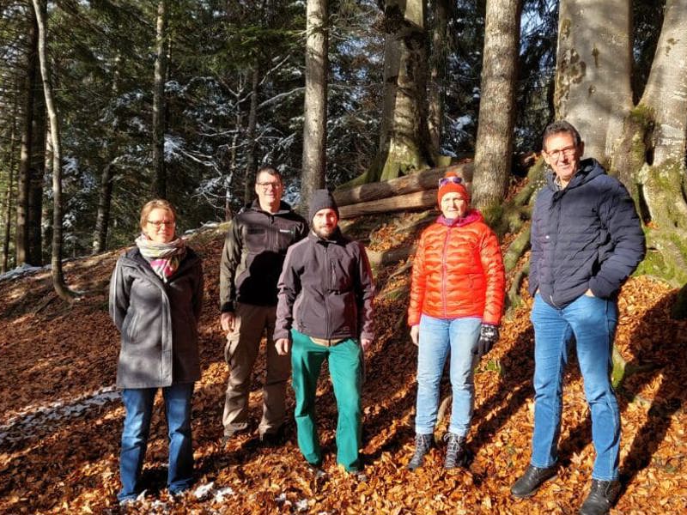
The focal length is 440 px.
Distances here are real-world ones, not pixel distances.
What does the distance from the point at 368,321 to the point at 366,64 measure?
47.2 feet

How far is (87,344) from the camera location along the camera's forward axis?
8.24 metres

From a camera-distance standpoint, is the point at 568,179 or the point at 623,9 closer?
the point at 568,179

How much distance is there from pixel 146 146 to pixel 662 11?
58.2ft

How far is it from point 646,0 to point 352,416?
12175mm

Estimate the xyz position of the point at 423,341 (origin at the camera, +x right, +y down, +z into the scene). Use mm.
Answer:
(645, 665, 3466)

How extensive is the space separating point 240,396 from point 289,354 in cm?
66

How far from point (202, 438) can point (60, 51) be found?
46.6 feet

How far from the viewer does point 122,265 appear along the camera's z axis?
3477mm

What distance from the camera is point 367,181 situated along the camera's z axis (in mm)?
9524

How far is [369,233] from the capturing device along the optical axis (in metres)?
8.59

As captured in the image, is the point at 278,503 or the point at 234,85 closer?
the point at 278,503

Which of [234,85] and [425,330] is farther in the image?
[234,85]

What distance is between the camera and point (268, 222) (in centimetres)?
415

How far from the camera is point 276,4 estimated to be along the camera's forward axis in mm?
16749

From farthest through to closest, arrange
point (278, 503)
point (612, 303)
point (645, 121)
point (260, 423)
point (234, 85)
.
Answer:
point (234, 85) > point (645, 121) > point (260, 423) > point (278, 503) > point (612, 303)

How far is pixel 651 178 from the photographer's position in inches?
201

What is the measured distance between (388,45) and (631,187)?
6355 mm

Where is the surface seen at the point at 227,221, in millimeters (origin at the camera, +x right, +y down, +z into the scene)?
(-3761, -1207, 15054)

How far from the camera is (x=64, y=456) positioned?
4579 millimetres

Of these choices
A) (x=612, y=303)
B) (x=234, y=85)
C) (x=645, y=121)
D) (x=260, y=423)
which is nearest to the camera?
(x=612, y=303)

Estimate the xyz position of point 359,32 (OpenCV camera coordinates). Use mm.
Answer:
(501, -6597, 12949)

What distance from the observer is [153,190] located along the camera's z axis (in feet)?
50.7
